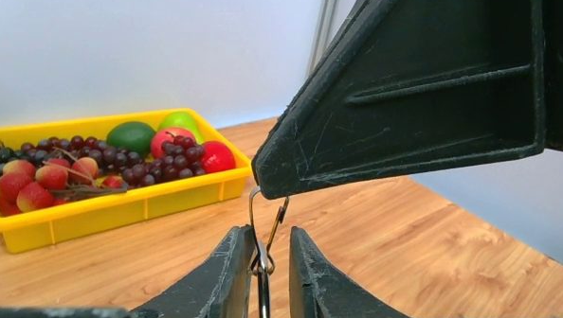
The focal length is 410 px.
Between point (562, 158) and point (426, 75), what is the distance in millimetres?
740

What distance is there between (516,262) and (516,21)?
0.673 metres

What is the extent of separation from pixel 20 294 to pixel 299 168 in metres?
0.464

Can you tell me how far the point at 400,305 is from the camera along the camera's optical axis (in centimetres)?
53.5

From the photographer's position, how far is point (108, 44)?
68.9cm

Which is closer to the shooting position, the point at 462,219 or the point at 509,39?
the point at 509,39

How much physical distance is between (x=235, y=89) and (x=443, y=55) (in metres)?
0.828

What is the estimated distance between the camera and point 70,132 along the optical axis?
0.684 meters

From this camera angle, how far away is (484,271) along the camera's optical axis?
0.630 metres

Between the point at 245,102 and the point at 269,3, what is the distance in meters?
0.220

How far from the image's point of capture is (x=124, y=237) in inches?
21.84

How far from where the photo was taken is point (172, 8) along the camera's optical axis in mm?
739

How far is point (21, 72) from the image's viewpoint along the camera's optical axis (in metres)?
0.618

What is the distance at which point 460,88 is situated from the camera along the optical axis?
0.120 meters

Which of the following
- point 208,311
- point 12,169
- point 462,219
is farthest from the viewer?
point 462,219

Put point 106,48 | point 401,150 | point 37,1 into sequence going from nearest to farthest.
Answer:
point 401,150, point 37,1, point 106,48

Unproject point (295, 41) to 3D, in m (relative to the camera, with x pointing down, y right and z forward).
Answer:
(-0.275, 0.031, 0.981)

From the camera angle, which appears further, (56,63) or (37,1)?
(56,63)

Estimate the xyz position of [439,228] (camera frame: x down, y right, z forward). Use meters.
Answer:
(0.123, 0.276, 0.716)

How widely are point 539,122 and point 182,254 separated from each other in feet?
1.635

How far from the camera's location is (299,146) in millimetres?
121

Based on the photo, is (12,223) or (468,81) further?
(12,223)

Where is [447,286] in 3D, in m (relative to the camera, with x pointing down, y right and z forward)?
(0.185, 0.240, 0.585)
